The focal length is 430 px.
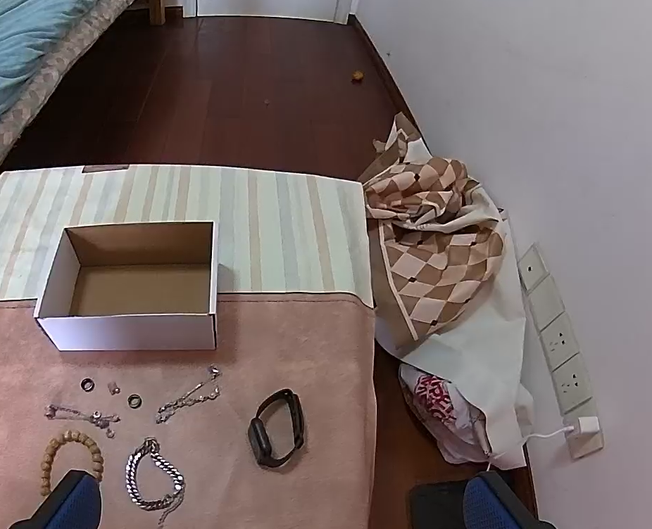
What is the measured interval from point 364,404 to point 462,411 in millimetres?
379

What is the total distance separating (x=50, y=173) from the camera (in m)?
0.57

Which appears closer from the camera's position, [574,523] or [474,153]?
[574,523]

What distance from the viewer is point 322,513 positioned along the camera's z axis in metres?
0.35

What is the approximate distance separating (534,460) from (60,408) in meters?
0.87

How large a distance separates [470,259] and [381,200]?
0.23 metres

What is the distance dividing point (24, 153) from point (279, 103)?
3.156 ft

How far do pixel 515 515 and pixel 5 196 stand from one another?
2.344ft

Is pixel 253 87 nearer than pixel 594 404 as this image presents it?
No

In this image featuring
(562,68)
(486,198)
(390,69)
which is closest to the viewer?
(562,68)

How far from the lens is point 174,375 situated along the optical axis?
0.41 metres

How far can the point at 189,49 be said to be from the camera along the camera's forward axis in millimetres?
1864

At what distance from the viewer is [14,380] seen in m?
0.37

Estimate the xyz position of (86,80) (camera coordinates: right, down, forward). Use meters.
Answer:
(-1.012, -0.875, 1.598)

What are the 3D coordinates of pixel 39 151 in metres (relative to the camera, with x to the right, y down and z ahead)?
(-0.976, -0.451, 1.257)

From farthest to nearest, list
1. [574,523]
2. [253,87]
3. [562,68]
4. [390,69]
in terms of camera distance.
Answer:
[390,69] > [253,87] > [562,68] > [574,523]

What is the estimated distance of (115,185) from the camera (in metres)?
0.57

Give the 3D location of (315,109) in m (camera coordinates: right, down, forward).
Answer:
(-0.028, -0.608, 1.618)

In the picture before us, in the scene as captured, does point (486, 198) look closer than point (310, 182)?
No

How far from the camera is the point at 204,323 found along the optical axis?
0.39 m

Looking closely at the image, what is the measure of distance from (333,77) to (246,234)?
1.53m

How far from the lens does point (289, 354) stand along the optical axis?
45.0cm

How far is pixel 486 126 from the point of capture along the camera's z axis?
3.464 ft
